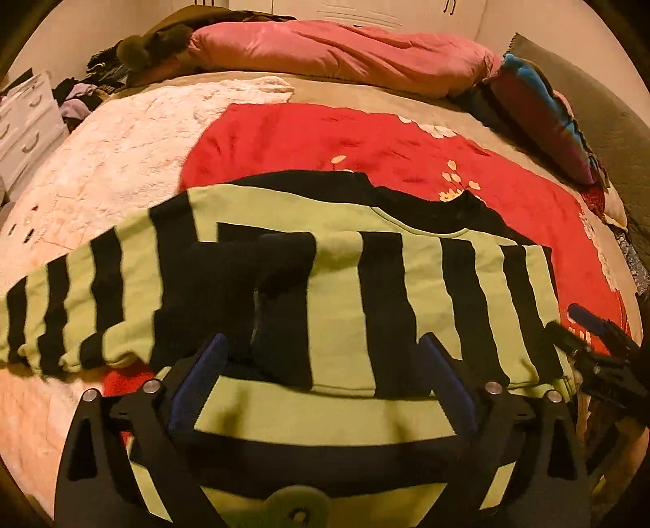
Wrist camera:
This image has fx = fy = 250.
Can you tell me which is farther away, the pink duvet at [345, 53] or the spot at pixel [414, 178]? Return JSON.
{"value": "pink duvet at [345, 53]"}
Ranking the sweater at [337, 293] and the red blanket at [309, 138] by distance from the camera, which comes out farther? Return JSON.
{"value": "red blanket"}
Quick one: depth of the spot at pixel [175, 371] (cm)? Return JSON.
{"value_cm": 7.8}
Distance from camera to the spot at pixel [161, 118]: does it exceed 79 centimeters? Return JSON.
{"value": false}
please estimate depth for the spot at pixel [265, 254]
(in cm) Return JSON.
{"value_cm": 16.9}
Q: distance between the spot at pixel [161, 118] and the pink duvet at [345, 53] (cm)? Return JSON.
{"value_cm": 45.9}
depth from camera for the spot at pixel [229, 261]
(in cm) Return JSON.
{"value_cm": 16.0}
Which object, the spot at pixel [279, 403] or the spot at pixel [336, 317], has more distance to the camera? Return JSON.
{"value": "spot at pixel [336, 317]"}
